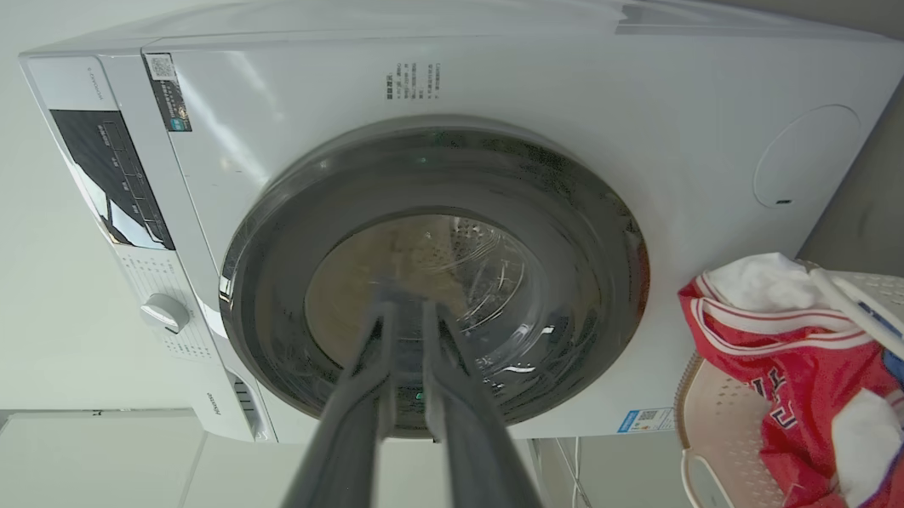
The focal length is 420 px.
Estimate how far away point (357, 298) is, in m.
0.546
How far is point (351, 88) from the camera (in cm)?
36.1
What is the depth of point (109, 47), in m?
0.344
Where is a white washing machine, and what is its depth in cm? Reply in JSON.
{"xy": [507, 157], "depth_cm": 35.5}
